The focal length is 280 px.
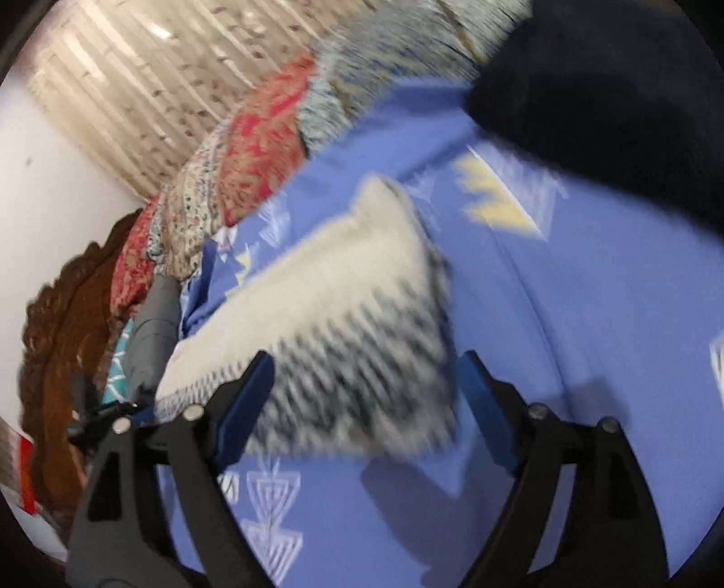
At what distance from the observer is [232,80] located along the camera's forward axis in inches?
32.39

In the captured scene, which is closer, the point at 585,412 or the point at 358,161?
the point at 585,412

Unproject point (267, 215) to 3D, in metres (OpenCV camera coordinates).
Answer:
(-0.178, -0.129, 0.470)

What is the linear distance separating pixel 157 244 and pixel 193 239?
0.883ft

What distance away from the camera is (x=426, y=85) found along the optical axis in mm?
266

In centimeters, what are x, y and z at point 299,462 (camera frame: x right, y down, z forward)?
(-6.0, 15.8, 20.9)

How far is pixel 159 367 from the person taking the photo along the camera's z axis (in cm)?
46.0

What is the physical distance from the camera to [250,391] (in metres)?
0.087

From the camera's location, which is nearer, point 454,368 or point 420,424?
point 420,424

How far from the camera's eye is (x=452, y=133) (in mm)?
283

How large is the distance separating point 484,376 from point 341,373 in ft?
0.342

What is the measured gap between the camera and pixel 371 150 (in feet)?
1.149

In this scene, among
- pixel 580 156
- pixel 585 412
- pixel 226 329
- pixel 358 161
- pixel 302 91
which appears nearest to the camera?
pixel 585 412

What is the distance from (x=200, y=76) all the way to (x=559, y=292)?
4.483 ft

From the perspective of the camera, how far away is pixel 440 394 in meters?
0.152

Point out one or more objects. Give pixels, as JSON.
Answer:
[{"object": "carved wooden headboard", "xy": [59, 339]}, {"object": "curtain", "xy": [158, 68]}, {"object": "dark navy garment", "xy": [610, 91]}]

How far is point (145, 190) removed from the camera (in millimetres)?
1122

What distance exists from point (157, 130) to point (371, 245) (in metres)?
1.461
